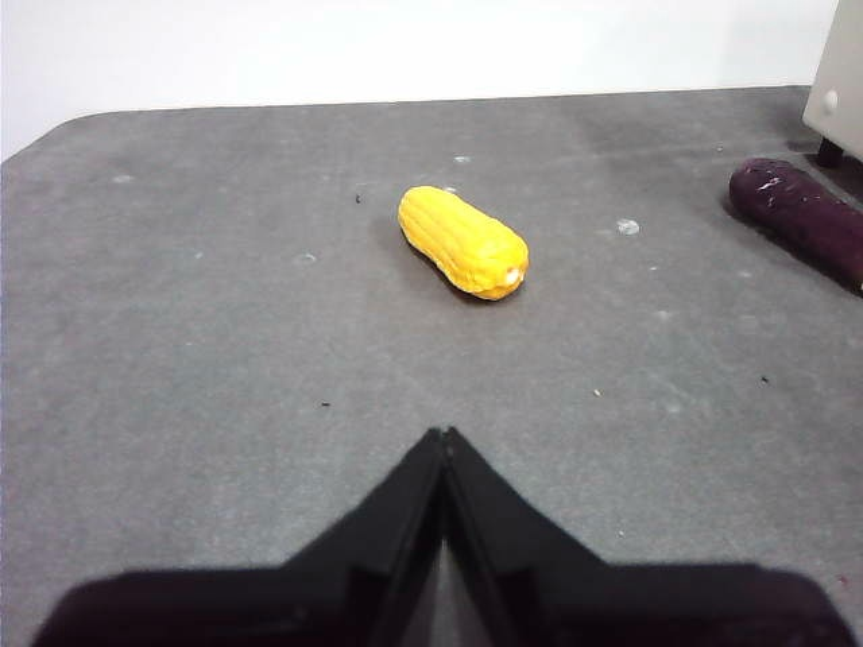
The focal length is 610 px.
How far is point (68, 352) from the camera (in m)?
0.337
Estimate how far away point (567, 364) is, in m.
0.322
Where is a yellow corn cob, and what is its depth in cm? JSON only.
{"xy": [461, 241], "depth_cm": 36.1}
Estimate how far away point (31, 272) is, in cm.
40.8
